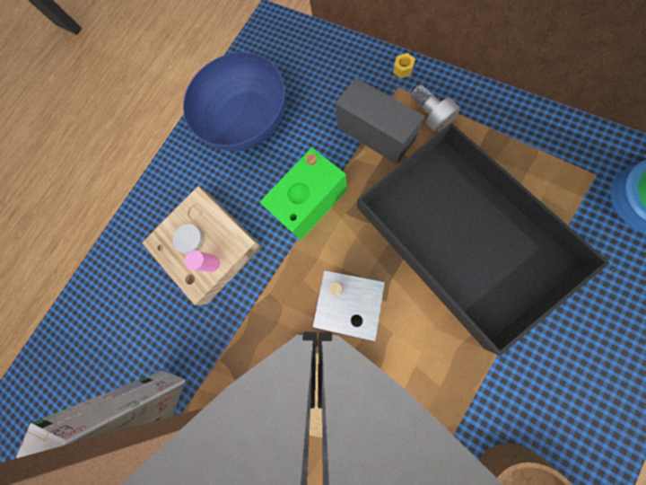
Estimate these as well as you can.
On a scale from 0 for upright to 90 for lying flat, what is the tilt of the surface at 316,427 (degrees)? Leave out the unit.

58

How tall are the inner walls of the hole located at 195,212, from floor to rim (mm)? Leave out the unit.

4

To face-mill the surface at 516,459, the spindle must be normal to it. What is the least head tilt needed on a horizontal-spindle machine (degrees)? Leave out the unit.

1

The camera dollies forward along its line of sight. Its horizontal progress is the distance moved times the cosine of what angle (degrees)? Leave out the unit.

77

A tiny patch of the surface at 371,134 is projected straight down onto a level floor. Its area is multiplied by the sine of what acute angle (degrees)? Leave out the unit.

0

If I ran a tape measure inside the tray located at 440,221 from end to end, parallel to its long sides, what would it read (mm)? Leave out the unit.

219

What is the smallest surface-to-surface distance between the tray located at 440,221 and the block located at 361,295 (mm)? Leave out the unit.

44

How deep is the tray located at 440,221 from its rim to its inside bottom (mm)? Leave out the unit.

31

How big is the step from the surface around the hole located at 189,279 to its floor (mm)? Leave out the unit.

11

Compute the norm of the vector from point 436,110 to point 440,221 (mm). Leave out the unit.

139

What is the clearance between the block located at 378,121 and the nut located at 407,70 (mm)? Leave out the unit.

72

